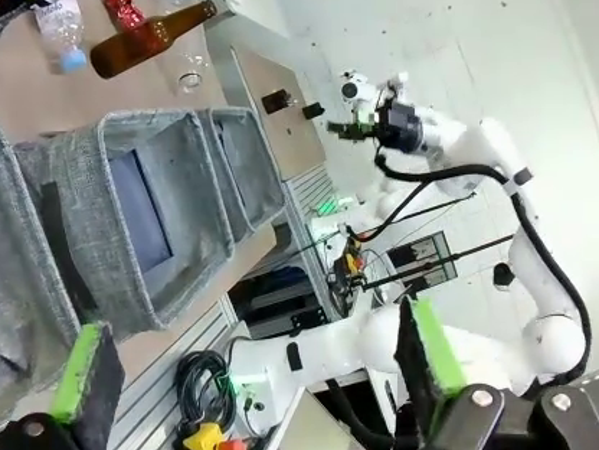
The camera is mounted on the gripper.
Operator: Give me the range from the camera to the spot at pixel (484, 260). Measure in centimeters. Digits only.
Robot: 324.2
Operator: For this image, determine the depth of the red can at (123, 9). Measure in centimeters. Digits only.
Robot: 75.6
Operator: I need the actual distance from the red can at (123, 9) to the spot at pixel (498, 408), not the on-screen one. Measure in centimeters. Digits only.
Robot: 82.9
